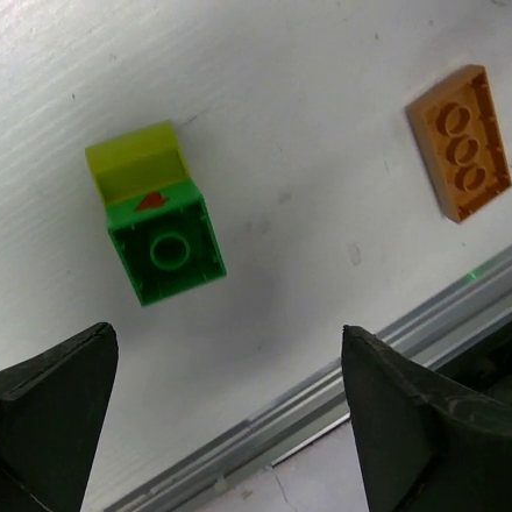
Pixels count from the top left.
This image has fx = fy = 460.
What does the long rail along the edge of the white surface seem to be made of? It seems to be made of metal, perhaps aluminium.
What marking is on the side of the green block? There is a small red marking on it.
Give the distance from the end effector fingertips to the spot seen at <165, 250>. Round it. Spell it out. Four centimetres
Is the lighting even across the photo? No, it's uneven.
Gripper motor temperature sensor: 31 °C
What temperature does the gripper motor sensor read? The gripper motor temperature sensor reads 31 °C.
